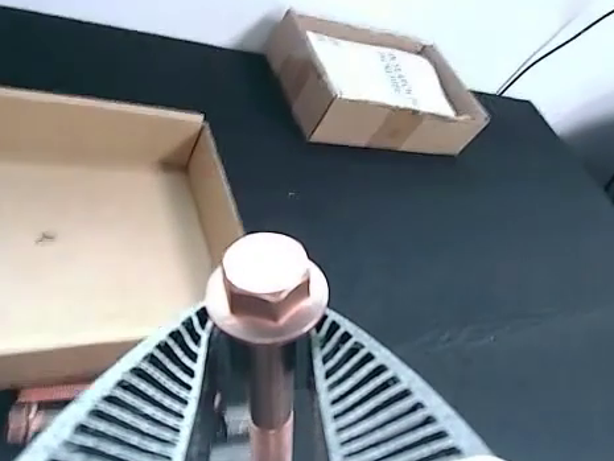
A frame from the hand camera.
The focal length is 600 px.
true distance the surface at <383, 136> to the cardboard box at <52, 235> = 27.9 cm.
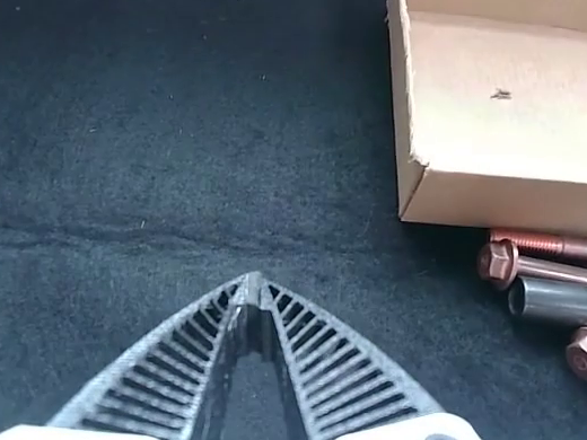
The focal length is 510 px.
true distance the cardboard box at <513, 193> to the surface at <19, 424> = 16.9 cm.
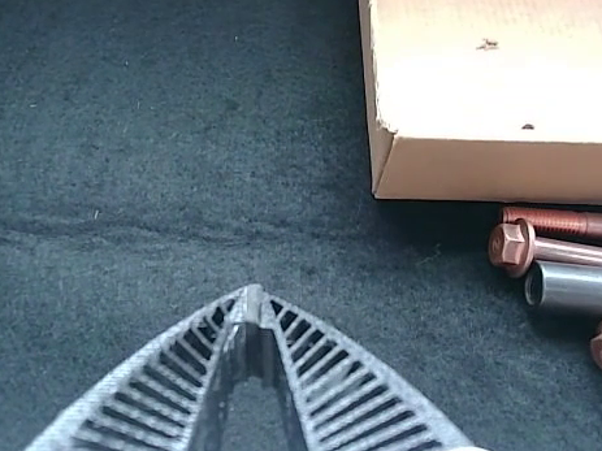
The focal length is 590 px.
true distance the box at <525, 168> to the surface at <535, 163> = 0.3 cm.
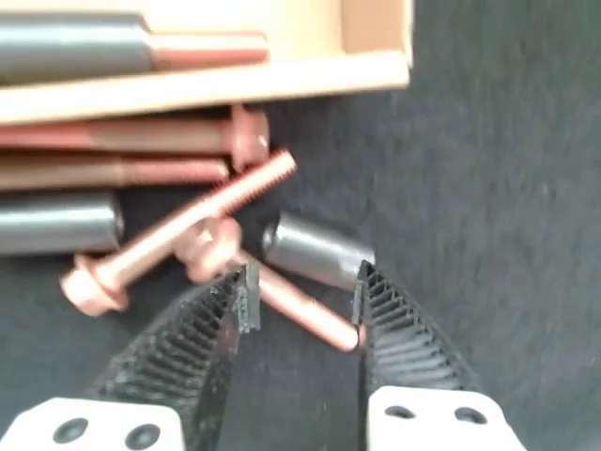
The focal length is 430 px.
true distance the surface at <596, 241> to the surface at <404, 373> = 12.8 cm.
